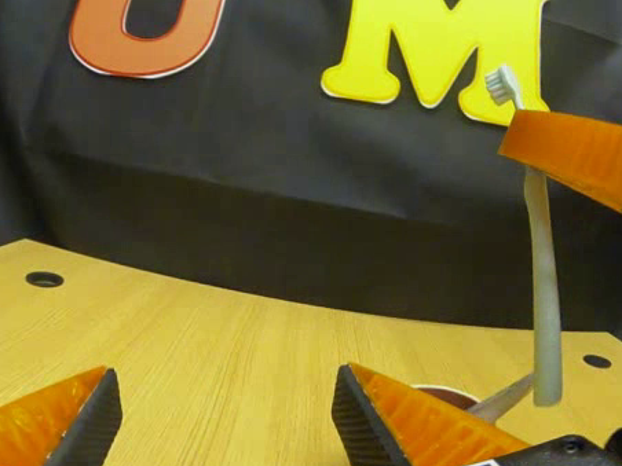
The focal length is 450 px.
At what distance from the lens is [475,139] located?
602 mm

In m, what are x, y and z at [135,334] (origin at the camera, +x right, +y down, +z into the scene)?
(-0.178, 0.124, 0.421)

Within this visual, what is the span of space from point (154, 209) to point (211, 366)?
320mm

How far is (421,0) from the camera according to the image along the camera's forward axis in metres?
0.565

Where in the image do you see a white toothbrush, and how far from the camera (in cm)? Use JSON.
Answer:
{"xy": [541, 282], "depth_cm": 20.4}

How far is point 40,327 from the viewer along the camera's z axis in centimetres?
37.4

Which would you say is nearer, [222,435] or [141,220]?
[222,435]

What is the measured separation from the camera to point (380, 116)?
23.78 inches

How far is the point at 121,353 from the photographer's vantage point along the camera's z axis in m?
0.379

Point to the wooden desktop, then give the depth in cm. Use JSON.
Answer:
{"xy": [187, 462], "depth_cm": 26.3}

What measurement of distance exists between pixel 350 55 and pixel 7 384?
0.613m

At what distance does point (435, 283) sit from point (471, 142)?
0.244 metres

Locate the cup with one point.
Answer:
[449,395]

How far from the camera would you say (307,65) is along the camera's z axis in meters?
0.591

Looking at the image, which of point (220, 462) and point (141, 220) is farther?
point (141, 220)

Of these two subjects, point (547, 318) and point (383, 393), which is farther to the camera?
point (547, 318)

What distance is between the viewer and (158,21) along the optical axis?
57.8 centimetres

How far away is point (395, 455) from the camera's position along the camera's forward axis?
96mm

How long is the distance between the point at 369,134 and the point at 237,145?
0.190 metres

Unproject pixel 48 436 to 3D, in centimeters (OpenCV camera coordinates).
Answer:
(-6.6, 6.5, 9.1)
